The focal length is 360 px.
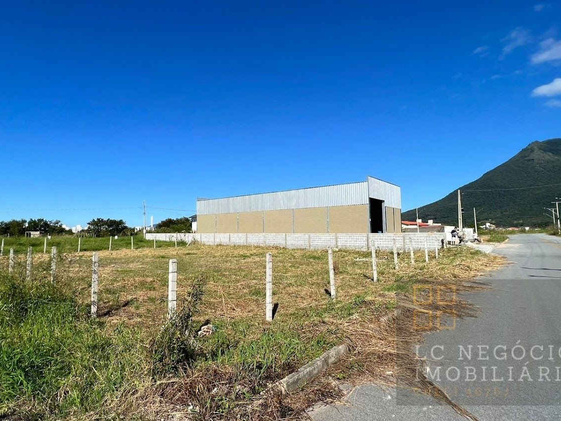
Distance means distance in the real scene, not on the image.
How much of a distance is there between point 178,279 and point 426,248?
12.0 metres

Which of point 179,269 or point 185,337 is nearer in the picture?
point 185,337

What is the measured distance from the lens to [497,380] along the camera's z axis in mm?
4206

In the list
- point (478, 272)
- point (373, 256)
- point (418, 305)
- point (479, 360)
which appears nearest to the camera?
point (479, 360)

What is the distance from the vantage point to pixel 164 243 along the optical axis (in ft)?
132

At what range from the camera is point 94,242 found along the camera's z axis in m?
38.3

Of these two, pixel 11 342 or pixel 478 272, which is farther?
pixel 478 272

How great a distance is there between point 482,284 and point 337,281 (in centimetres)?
423

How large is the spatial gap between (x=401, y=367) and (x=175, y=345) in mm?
2774

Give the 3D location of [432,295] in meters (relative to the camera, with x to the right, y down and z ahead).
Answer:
(3.76, 2.13, 9.37)

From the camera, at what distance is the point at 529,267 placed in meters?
16.3

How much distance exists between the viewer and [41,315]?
5.66 meters

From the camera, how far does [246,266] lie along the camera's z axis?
17.3 m

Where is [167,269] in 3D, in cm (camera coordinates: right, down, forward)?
(-551, 287, 1681)

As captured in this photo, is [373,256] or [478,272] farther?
[478,272]

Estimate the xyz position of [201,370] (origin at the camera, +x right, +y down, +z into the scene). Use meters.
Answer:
(-0.85, 1.72, 3.73)

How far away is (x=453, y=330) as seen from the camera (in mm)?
6238

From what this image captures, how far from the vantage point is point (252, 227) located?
134 ft

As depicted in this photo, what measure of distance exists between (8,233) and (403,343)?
2652 inches

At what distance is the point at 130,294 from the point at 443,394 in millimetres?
8229

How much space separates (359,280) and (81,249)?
3002 cm

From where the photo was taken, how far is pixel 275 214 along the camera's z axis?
39112 millimetres

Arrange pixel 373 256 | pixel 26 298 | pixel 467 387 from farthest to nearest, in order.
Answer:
pixel 373 256 > pixel 26 298 > pixel 467 387
